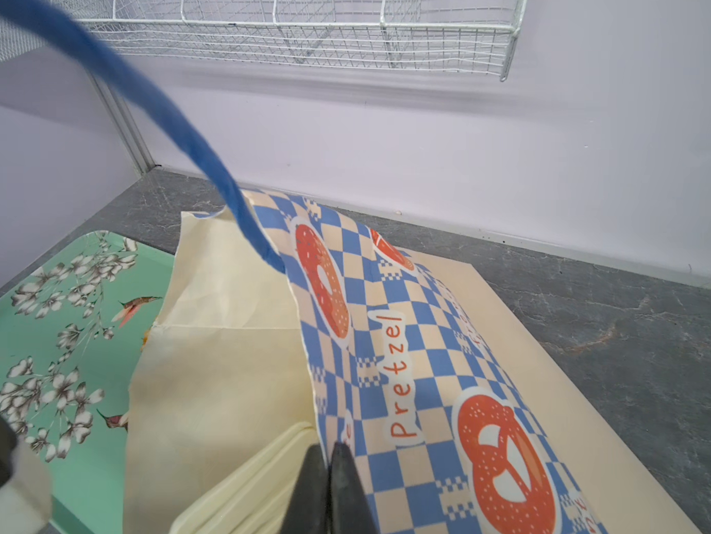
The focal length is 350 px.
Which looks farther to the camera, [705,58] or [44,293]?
[44,293]

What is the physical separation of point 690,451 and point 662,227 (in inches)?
10.62

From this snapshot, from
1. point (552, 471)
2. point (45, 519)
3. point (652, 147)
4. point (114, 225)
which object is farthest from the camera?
point (114, 225)

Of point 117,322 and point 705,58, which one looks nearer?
point 705,58

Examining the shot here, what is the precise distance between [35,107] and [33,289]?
0.316m

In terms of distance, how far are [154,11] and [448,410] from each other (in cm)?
70.5

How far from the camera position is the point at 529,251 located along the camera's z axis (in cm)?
53.4

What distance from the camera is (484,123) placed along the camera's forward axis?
489 millimetres

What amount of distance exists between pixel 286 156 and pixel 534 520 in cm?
61.4

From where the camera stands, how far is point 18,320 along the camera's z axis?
1.591 feet

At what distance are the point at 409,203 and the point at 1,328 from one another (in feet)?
2.177

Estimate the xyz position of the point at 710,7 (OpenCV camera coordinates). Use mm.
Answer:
(330, -228, 355)

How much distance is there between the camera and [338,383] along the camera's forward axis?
0.370 ft

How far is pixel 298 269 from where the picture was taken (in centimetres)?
12.1

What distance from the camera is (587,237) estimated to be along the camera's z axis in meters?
0.542

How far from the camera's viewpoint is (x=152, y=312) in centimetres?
48.1

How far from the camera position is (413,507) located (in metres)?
0.116

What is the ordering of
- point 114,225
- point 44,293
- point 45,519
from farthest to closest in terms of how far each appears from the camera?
point 114,225
point 44,293
point 45,519

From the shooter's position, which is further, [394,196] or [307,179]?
[307,179]

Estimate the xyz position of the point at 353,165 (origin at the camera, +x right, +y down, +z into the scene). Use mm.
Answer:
(-5, -164, 602)

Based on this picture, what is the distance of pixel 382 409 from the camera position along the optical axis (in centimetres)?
13.4

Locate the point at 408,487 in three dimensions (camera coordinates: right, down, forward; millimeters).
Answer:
(17, 69, 119)

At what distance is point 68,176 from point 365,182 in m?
0.601
